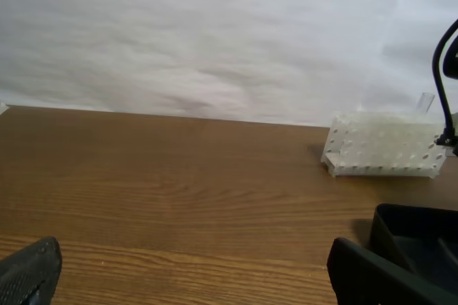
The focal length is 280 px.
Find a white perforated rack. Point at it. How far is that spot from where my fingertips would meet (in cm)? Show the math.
Where the fingertips would meet: pixel (193, 254), depth ≈ 9.6 cm
White perforated rack: pixel (380, 144), depth ≈ 42.3 cm
Ahead = object depth - fingertip depth = 42.3 - 9.6 = 32.7 cm
Right of the fingertips ≈ 29.1 cm
Down from the fingertips ≈ -4.9 cm
Straight-line distance = √(ahead² + right² + down²) = √(32.7² + 29.1² + (-4.9)²) = 44.0 cm
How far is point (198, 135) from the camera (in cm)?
56.5
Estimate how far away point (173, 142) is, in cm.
53.1
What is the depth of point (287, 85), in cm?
58.5
